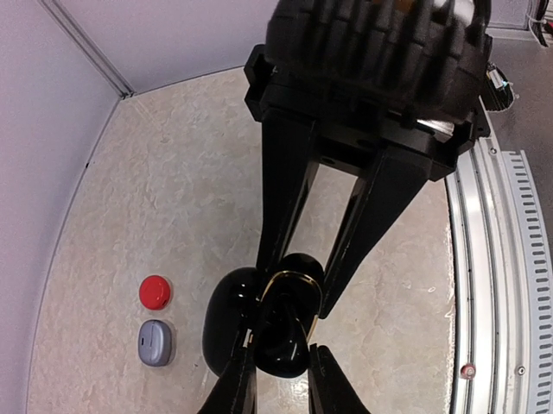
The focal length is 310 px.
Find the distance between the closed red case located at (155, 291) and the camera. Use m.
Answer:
0.384
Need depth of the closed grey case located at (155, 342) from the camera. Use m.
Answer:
0.339
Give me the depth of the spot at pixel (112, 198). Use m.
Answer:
0.527
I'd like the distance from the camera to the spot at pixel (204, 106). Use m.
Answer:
0.558
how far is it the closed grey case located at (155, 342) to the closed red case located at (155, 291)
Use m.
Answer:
0.072
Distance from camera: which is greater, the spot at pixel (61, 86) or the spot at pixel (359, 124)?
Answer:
spot at pixel (61, 86)
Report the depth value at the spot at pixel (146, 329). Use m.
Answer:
0.351
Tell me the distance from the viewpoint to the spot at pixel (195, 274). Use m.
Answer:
0.396
